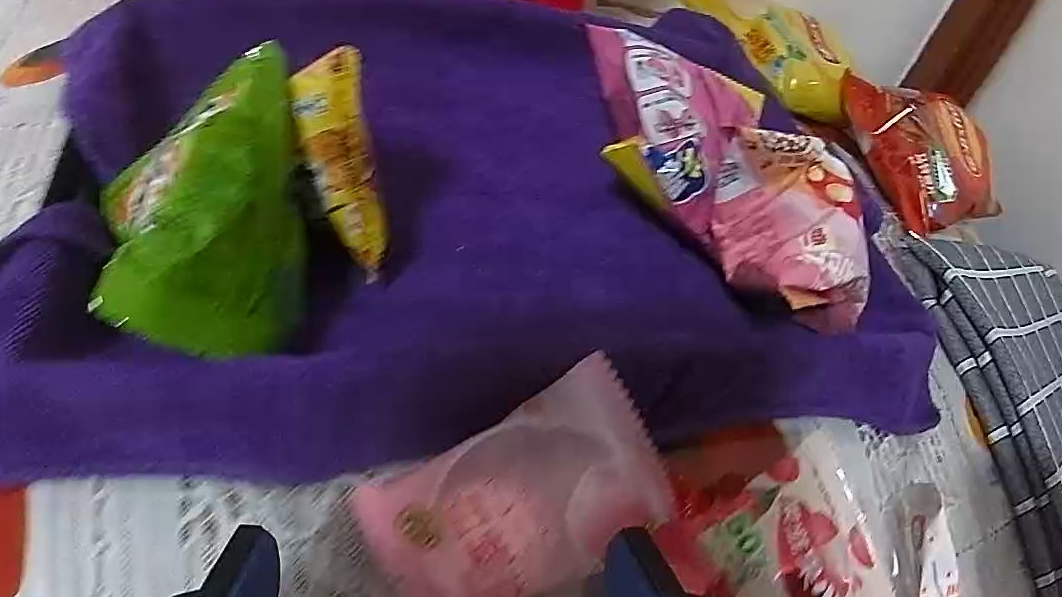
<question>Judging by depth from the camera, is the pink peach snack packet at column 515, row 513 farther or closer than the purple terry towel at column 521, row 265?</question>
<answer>closer</answer>
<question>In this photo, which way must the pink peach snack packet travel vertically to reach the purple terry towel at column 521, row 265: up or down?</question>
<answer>up</answer>
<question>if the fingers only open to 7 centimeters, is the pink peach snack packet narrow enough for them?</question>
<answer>yes</answer>
